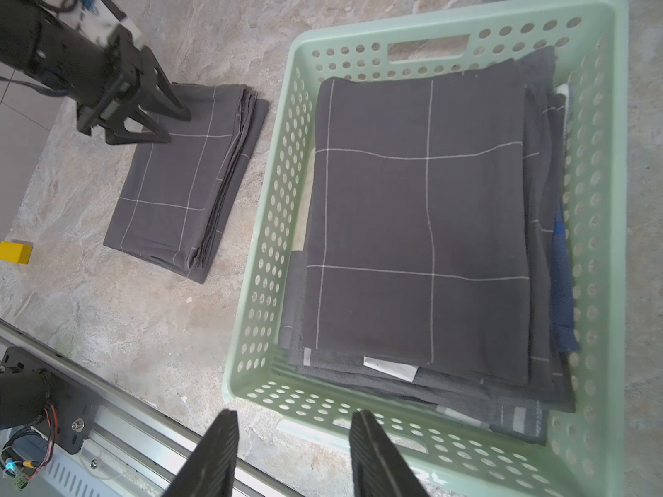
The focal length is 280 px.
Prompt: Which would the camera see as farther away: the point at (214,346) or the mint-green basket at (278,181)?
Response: the point at (214,346)

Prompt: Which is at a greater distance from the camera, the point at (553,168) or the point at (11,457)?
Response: the point at (11,457)

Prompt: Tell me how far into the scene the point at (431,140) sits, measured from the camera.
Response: 25.4 cm

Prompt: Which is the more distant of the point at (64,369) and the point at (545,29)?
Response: the point at (64,369)

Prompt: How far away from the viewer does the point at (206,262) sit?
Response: 33.7 cm

